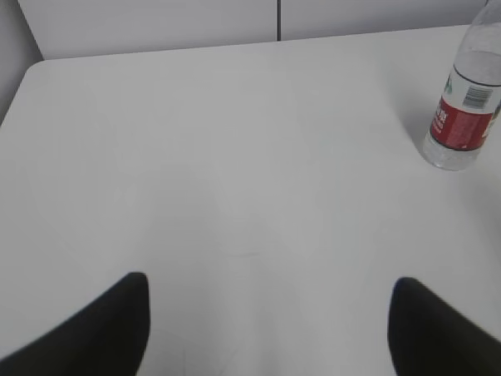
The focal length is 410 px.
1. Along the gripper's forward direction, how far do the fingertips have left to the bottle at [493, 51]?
11.7 in
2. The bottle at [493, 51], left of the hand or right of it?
Right
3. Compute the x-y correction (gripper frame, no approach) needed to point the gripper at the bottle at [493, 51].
8.0 in right, 2.3 in up
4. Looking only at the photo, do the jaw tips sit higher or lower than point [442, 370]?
Higher
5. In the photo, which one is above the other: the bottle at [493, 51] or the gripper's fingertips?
The bottle at [493, 51]
